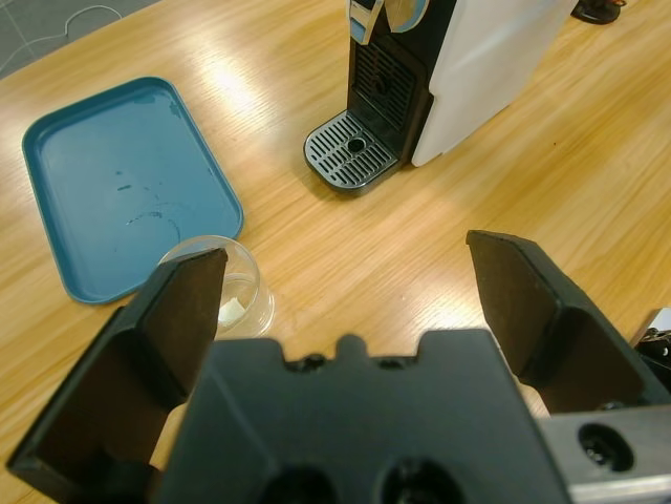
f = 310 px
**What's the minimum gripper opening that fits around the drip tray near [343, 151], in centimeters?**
About 8.1 centimeters.

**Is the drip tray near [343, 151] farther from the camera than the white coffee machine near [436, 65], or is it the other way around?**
The drip tray.

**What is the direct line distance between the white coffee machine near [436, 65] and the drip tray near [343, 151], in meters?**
About 0.122 meters.

